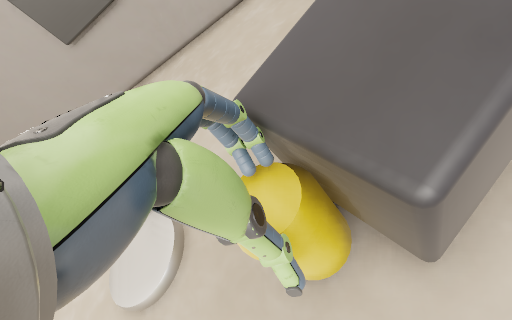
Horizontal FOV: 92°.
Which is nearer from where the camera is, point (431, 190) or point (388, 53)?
point (431, 190)

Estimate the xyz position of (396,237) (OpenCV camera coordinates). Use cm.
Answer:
(11.9, 6.6, 21.0)

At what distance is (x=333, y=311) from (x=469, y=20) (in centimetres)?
25.5

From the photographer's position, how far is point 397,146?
126 millimetres

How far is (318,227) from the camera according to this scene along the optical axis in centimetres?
19.0

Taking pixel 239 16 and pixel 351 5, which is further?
pixel 239 16

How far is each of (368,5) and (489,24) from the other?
8.4cm

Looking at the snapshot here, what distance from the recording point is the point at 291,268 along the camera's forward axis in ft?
0.494

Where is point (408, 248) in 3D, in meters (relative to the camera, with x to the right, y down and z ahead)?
(0.133, 0.077, 0.215)

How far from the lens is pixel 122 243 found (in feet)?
0.204

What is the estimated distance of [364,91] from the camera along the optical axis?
15.4 cm

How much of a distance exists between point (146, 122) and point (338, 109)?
0.394 ft

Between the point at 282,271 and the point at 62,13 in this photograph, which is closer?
the point at 282,271

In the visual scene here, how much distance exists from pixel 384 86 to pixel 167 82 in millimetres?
123

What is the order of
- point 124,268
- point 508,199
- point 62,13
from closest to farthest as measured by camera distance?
point 508,199 → point 124,268 → point 62,13

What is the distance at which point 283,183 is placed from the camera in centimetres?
20.1

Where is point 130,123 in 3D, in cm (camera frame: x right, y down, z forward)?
(-3.7, -1.1, 7.3)

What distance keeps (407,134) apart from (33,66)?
1.035m

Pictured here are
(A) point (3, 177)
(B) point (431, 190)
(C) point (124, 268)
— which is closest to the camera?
(A) point (3, 177)

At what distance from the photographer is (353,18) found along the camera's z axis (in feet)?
0.632

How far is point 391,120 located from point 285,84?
89 mm

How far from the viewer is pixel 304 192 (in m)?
0.190

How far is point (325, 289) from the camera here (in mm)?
257
